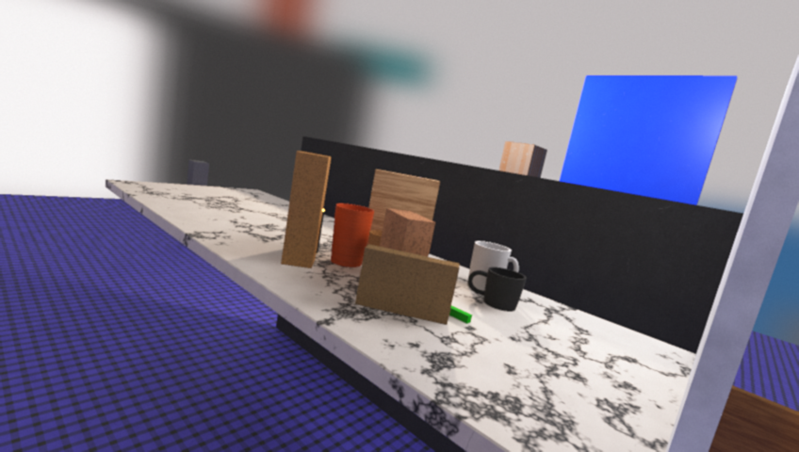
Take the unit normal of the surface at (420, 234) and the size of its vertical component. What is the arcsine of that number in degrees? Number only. 0
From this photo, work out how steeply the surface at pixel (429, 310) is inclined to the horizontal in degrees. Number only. 90
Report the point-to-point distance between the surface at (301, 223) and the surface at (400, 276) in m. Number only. 0.261
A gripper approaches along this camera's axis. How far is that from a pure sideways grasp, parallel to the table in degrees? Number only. 10
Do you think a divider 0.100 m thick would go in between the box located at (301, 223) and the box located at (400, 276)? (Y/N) Y.
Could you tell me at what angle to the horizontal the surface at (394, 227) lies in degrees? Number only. 90
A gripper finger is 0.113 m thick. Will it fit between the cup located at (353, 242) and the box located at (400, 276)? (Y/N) Y.
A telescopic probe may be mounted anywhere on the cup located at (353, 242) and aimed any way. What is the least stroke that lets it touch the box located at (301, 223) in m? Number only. 0.028
